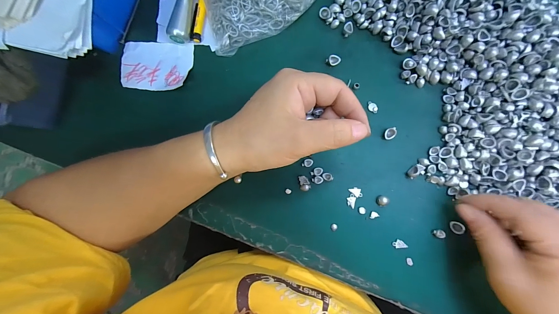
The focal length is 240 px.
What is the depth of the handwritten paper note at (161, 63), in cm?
25.2
